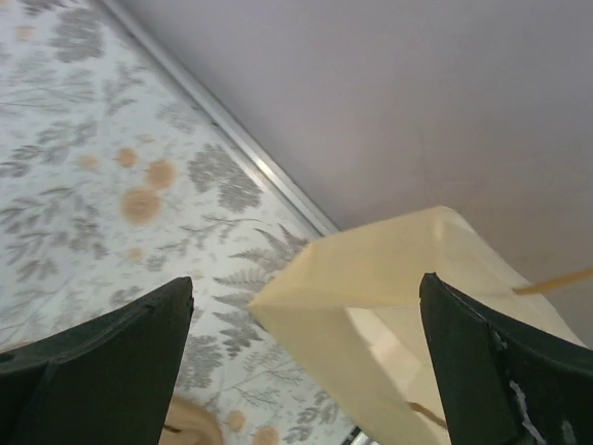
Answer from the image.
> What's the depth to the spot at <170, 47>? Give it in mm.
About 480 millimeters
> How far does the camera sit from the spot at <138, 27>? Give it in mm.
About 474 millimeters
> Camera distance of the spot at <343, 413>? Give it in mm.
About 448 millimeters
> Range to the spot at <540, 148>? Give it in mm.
About 230 millimeters
